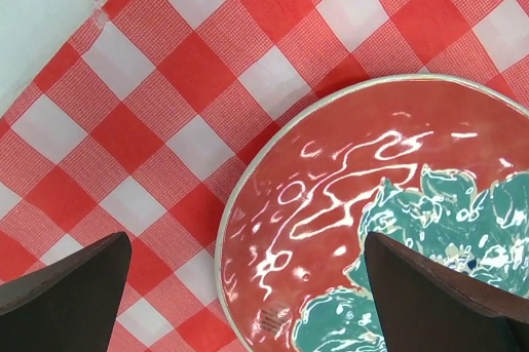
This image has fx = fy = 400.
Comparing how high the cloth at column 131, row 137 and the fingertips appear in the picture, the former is higher.
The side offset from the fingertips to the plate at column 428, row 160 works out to 106 mm to the right.
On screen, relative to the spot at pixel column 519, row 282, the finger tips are higher.
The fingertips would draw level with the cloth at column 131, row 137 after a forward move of 90 mm.
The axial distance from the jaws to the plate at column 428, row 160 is 83 mm.
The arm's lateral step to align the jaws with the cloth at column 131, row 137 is 66 mm to the left.
